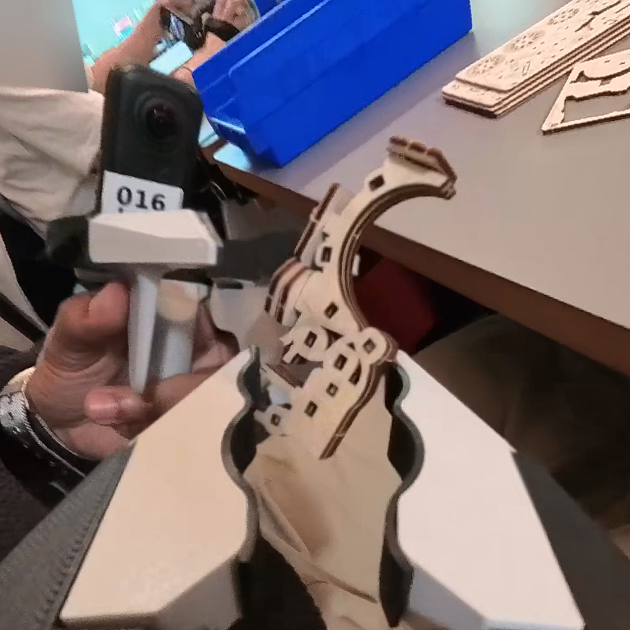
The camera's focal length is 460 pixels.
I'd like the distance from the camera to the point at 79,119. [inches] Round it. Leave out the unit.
38
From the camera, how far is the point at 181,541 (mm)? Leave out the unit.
68
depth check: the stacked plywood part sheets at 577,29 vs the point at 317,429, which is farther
stacked plywood part sheets at 577,29
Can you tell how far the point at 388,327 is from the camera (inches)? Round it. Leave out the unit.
43
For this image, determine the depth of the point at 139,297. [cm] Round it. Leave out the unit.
15
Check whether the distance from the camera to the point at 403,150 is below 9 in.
yep
